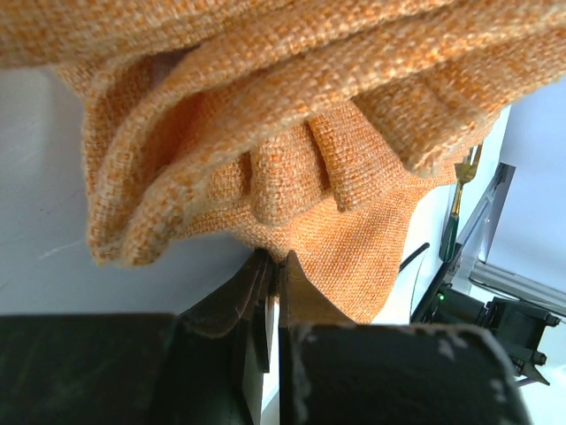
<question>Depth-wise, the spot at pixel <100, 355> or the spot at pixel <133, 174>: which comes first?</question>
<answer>the spot at pixel <100, 355></answer>
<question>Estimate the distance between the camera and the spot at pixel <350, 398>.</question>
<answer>0.029 m</answer>
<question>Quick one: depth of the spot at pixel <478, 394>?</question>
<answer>0.029 m</answer>
